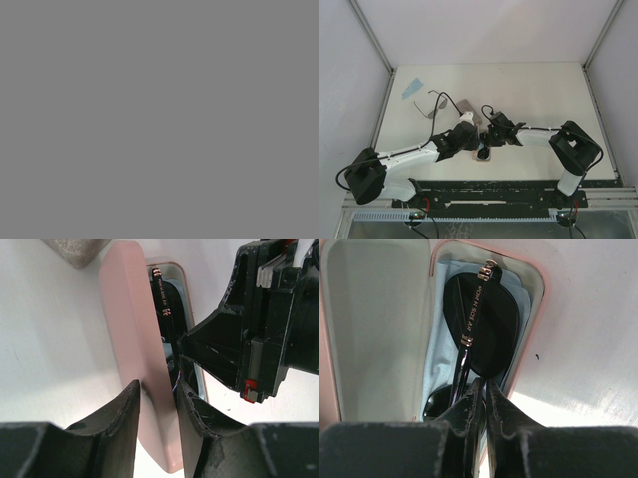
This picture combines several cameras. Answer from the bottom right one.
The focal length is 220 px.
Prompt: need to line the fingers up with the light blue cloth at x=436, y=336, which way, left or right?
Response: Left

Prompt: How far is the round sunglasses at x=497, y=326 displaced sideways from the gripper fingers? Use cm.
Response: Right 0.8 cm

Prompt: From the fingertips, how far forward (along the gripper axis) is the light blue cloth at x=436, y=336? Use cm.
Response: Around 2.0 cm

